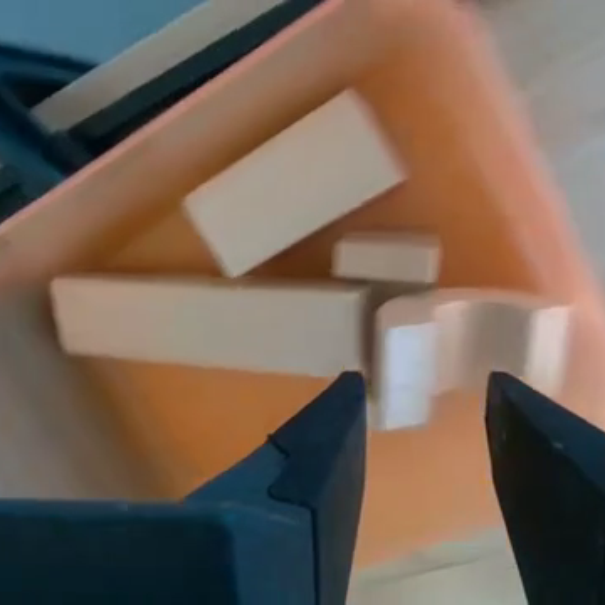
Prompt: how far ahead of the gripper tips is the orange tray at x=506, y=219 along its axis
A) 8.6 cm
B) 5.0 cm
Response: A

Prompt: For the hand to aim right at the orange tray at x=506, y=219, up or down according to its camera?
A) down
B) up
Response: B

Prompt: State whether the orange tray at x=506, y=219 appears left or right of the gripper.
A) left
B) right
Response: B

